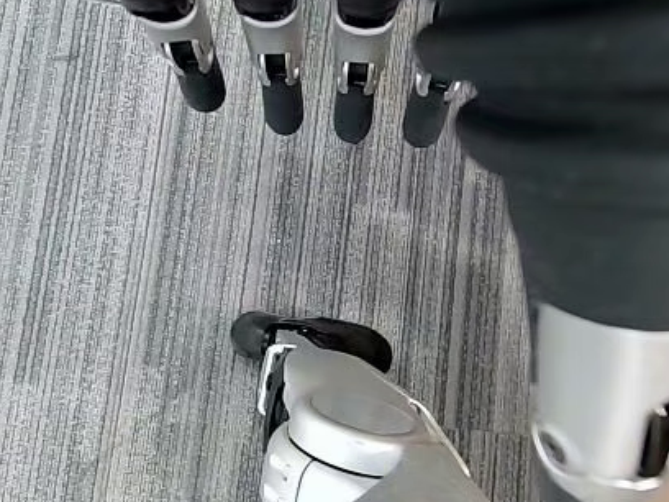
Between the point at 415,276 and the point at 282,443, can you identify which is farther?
the point at 415,276

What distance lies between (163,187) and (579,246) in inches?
22.72

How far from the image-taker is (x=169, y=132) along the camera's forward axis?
592 mm

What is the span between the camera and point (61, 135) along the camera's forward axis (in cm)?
57.4

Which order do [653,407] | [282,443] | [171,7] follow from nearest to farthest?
[653,407]
[171,7]
[282,443]

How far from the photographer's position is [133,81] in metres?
0.591

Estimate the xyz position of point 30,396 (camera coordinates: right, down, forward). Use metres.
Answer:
(-0.324, 0.154, 0.546)

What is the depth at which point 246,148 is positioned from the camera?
60.4 centimetres

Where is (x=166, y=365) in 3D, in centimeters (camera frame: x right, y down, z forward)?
(-18.6, 12.6, 57.0)

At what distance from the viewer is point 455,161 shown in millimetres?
645

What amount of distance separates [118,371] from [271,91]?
0.473 metres

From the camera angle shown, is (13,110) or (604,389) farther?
(13,110)

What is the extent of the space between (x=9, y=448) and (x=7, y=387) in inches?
2.48

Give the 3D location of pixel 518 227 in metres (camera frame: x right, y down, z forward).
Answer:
(0.022, -0.003, 0.064)

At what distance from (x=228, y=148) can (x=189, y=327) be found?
0.691ft

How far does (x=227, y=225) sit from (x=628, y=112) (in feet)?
1.857

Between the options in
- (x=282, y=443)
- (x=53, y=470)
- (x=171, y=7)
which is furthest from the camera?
(x=53, y=470)

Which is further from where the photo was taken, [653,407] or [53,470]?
[53,470]

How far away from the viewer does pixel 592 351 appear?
0.066m

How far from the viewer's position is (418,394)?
2.010 ft

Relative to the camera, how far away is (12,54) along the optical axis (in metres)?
0.573

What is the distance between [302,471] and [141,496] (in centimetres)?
38.8

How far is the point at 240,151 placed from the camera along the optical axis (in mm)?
603
